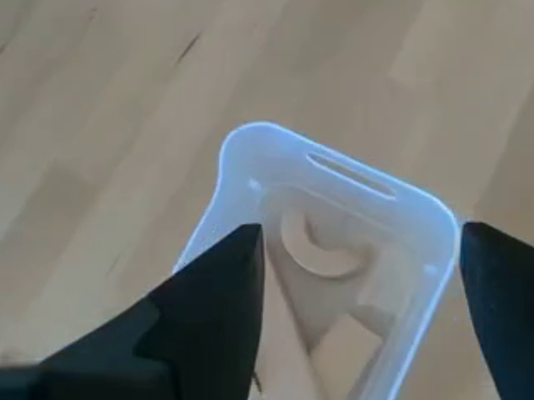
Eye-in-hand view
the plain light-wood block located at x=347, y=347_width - 4.2 centimetres
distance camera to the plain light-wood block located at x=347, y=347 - 32.3 centimetres
